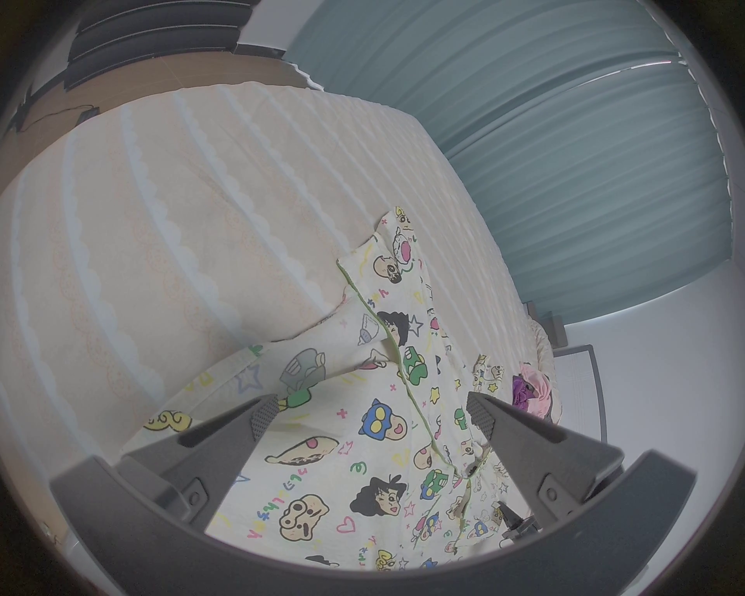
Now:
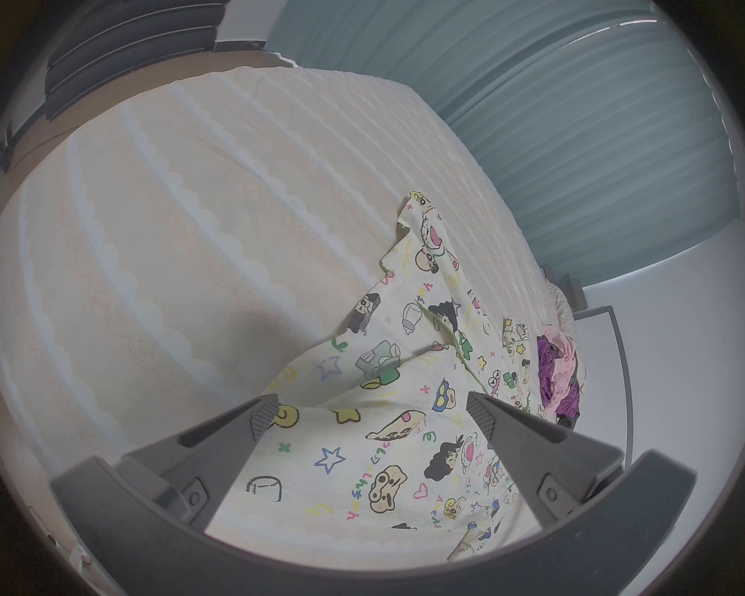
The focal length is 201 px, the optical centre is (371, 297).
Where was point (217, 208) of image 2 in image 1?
[198, 245]
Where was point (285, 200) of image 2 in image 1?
[266, 241]
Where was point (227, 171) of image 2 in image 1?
[212, 204]
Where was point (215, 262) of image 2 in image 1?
[191, 303]
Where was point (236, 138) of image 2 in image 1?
[227, 167]
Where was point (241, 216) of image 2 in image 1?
[220, 256]
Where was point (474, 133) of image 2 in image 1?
[473, 169]
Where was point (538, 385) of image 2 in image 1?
hidden
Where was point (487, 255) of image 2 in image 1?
[469, 297]
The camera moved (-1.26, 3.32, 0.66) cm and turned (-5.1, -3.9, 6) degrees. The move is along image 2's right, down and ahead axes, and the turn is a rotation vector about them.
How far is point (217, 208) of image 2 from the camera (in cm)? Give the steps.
Same point in image 1: (198, 245)
Lens distortion: too large to triangulate
Depth by eye: about 13.3 cm
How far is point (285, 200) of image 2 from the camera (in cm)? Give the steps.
Same point in image 1: (266, 241)
Lens distortion: too large to triangulate
Depth by eye: about 17.2 cm
